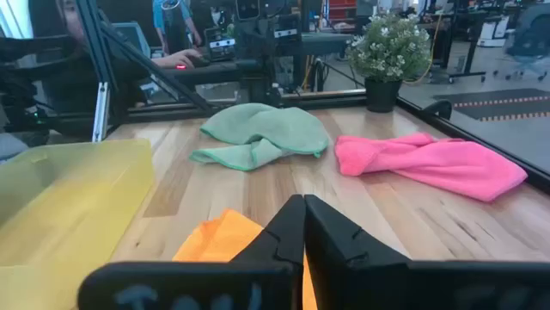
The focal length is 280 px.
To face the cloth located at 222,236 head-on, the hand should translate seven centimetres left and thirteen centimetres down.
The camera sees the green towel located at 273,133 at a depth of fifty-three centimetres.
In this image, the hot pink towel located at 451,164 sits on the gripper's right.
